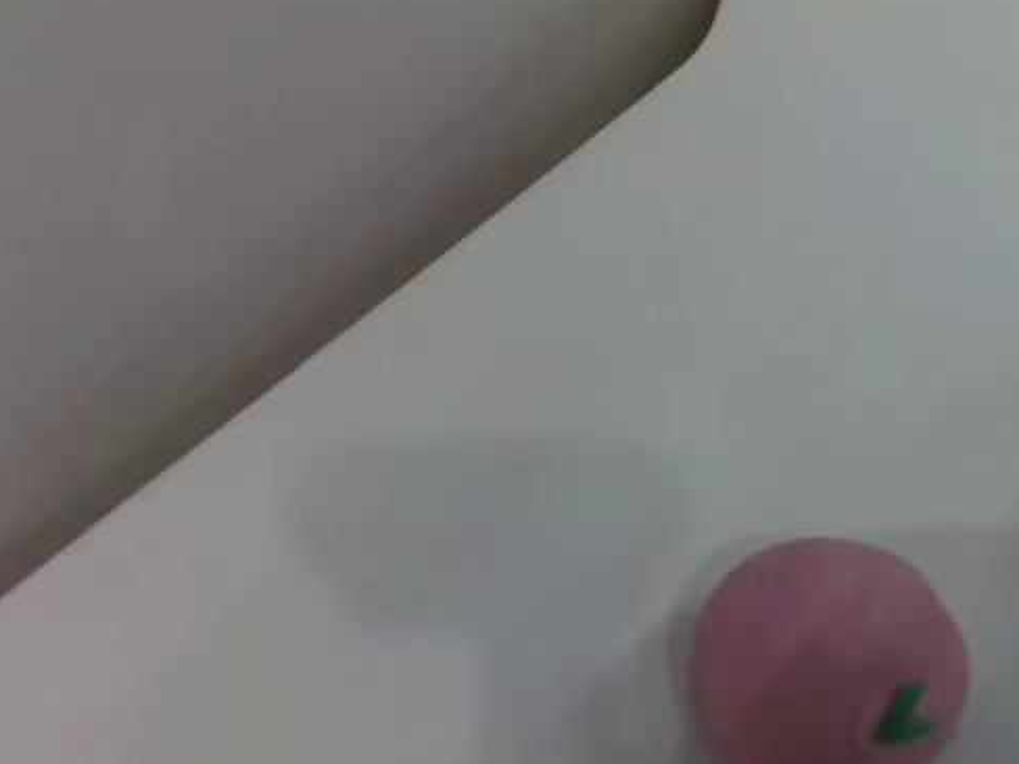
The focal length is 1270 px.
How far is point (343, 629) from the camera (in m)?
0.333
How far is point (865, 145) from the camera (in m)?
0.390
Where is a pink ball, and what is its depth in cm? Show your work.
Pixel: (830, 654)
Edges: (712, 749), (935, 597)
Span in pixels = sqrt((935 - 712)^2 + (749 - 597)^2) = 270 px
Real span ≈ 6.2 cm
Depth = focal length * real span / span in pixels = 1270 * 6.2 / 270 = 29.2 cm
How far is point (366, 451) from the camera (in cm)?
35.4
